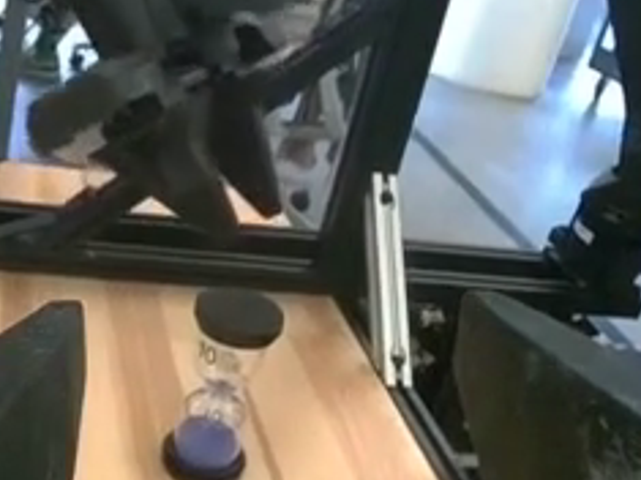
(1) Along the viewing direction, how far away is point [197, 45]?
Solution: That's 40.7 centimeters.
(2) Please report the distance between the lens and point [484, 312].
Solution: 10.4 centimeters from the camera.
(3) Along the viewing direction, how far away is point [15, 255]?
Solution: The camera is 61.0 centimeters from point [15, 255].
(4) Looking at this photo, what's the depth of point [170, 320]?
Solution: It's about 61.2 centimeters away.
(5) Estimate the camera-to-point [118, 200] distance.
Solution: I'd estimate 61.7 centimeters.
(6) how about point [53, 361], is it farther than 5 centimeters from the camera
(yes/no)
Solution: yes
